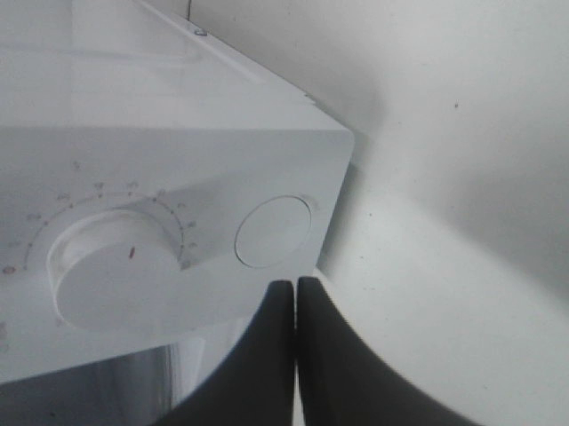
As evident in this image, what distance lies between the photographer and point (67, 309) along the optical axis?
0.436 feet

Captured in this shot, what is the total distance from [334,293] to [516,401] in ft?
0.303

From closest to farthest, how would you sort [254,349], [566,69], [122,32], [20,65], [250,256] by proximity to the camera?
[254,349] → [566,69] → [20,65] → [250,256] → [122,32]

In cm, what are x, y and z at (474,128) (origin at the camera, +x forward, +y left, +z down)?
(15.2, -6.4, -2.3)

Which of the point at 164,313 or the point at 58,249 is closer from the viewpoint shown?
the point at 58,249

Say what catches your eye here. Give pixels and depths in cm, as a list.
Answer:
- button [273,231]: 17.8 cm

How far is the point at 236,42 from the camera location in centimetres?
30.0

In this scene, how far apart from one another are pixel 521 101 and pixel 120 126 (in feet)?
0.397

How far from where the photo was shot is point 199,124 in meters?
0.147

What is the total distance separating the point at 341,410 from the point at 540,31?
0.125 metres

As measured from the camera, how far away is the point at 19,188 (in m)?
0.123

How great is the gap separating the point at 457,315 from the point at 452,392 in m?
0.028

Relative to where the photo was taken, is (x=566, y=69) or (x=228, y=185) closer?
(x=566, y=69)

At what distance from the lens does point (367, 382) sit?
0.071 meters

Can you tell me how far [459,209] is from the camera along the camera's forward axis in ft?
0.518

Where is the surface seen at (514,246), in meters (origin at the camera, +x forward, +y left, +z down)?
(0.140, -0.072, 0.015)

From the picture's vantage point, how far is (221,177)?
15.4 centimetres

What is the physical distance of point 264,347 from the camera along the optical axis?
8.2 cm
